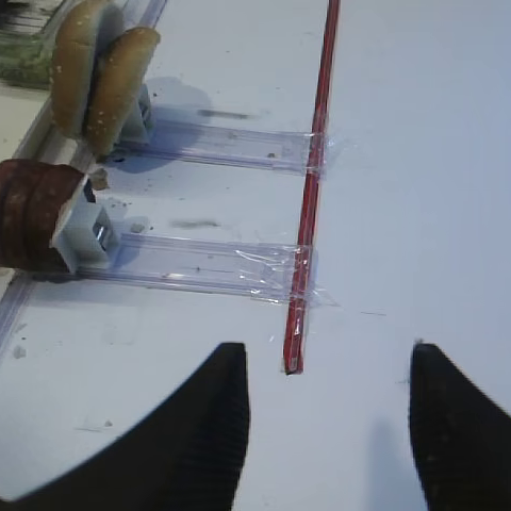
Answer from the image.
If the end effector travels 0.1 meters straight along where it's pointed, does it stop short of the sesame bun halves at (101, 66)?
Yes
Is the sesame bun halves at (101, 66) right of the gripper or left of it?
That's left.
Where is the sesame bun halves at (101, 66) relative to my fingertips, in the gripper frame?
The gripper should go 0.136 meters left, 0.049 meters up and 0.230 meters forward.
